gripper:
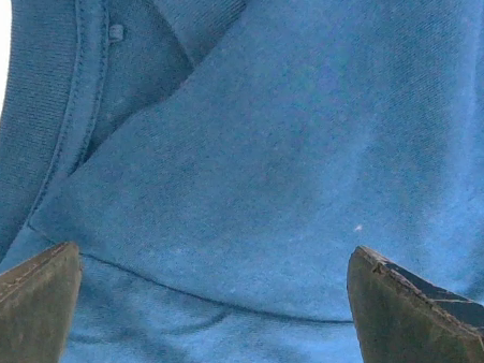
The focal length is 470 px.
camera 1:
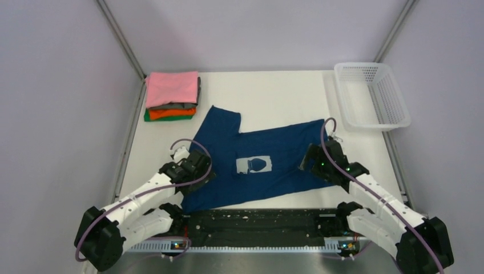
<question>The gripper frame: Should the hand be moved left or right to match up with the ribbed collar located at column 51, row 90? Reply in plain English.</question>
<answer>Should be left.</answer>
